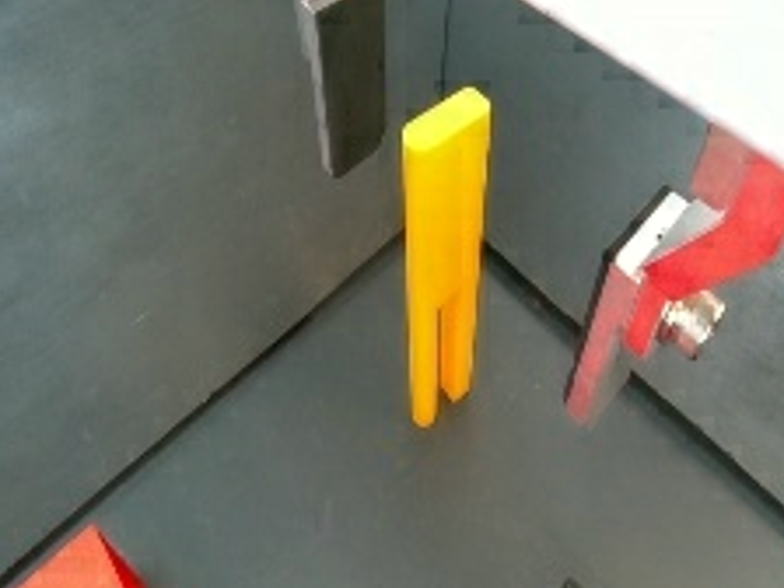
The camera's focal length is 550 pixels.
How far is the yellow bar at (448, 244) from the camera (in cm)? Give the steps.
True span ~ 15.1 cm
Opposite edges: (448, 96), (448, 400)
Span in pixels = 400 - 96 = 304 px
Depth = focal length * true span / span in pixels = 550 * 15.1 / 304 = 27.3 cm
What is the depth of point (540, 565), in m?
0.29
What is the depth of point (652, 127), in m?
0.33
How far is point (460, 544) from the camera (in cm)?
29.7
